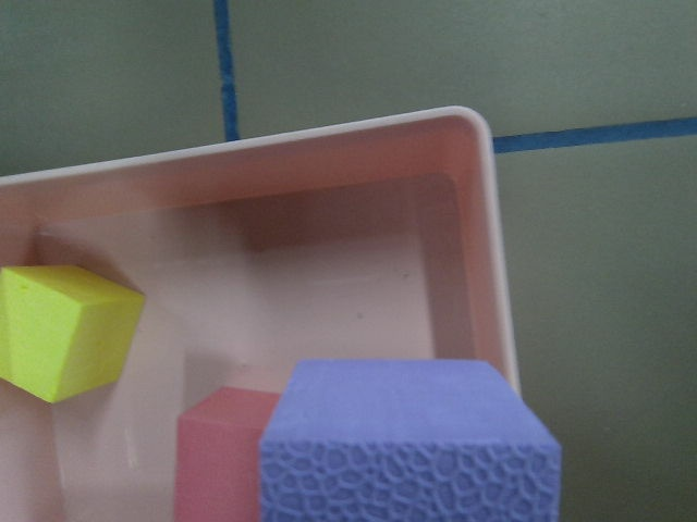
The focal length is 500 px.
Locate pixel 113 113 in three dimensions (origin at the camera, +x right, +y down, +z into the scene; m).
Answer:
(-0.164, -0.102, 0.350)

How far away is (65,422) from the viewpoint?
0.354 m

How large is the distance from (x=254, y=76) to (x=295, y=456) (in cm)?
28.5

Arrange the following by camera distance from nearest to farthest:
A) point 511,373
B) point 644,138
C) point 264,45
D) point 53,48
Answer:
point 511,373 < point 644,138 < point 264,45 < point 53,48

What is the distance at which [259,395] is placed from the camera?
1.073 ft

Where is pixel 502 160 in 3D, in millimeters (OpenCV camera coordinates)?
(93, -61, 308)

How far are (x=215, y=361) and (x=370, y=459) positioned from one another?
25.3 cm

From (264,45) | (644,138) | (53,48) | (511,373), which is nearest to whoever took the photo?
(511,373)

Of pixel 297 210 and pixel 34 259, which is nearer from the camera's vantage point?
pixel 297 210

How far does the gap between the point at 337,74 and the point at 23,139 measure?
233mm

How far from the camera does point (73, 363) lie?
295mm

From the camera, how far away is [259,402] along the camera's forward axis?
314 mm

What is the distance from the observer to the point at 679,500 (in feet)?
0.966

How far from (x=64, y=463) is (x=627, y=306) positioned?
0.388 metres

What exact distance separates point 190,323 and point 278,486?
25.2 cm

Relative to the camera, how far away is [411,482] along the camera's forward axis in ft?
0.341

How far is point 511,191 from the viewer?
1.009 feet

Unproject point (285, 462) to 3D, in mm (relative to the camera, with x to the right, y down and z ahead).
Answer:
(-13, 43, 105)

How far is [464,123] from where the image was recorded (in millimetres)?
219

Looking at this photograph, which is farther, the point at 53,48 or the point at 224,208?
the point at 53,48

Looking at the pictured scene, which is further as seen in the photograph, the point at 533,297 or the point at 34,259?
the point at 34,259

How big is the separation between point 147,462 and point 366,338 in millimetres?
177

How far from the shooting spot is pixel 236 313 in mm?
334
